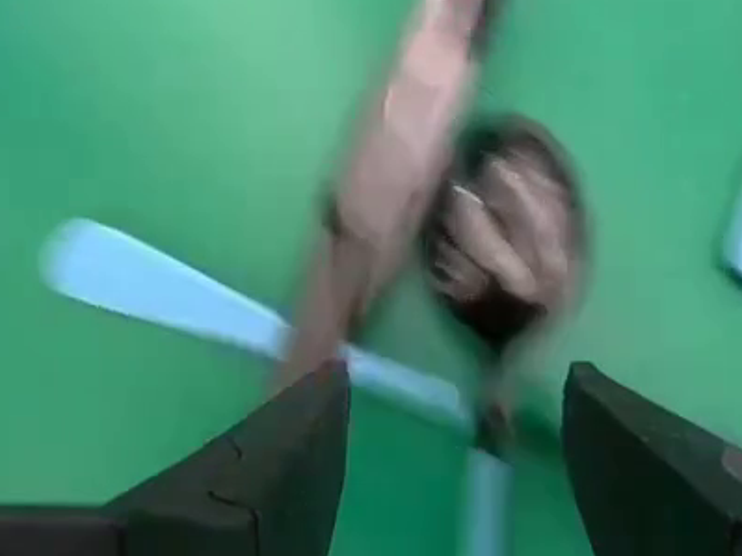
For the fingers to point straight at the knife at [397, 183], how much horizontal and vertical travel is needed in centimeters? Left 1.1 centimetres / up 3.0 centimetres
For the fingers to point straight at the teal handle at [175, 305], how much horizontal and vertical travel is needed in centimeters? Left 5.9 centimetres / up 0.3 centimetres
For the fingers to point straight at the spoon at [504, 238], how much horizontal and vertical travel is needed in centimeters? Right 1.2 centimetres / up 1.9 centimetres
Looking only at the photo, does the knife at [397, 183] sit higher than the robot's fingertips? Yes
